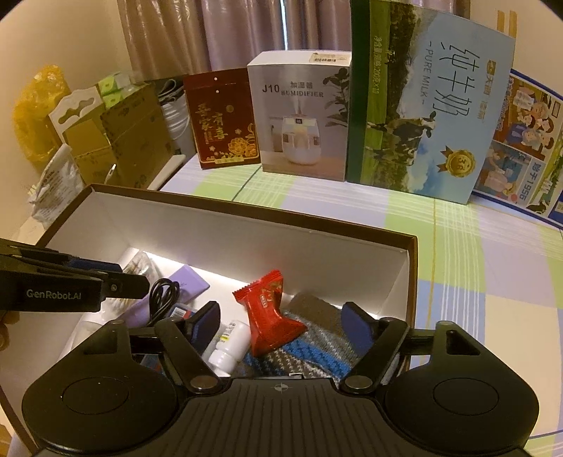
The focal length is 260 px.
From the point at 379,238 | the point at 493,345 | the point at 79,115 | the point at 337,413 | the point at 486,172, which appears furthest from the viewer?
the point at 79,115

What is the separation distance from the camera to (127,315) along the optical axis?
23.7cm

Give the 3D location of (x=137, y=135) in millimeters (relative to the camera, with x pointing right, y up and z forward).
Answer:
(-568, 417, 860)

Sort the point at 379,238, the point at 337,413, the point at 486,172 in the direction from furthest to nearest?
the point at 486,172 > the point at 379,238 > the point at 337,413

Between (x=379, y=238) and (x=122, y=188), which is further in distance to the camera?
(x=122, y=188)

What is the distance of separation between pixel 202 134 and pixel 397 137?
29.5 centimetres

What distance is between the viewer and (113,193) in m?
0.243

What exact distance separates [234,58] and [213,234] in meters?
1.231

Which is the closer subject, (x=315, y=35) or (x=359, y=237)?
(x=359, y=237)

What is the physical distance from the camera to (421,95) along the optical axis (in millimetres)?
247

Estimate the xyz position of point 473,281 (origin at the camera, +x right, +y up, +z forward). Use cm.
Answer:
(23.4, -4.8, 25.5)

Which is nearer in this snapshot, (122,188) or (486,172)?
(122,188)

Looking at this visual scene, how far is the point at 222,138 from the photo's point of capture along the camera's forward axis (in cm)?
39.3

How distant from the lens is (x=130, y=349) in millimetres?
64

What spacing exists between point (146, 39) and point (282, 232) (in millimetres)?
1610

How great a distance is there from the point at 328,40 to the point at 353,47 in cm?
92.3

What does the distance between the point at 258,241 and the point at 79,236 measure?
8.81 inches

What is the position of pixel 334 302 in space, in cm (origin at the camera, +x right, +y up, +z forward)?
(5.1, -5.9, 24.6)

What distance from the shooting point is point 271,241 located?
0.692ft

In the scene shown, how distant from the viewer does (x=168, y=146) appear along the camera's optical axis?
1086 millimetres

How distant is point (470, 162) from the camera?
0.285 meters

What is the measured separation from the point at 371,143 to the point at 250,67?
19.2cm

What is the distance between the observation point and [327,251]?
0.197 m
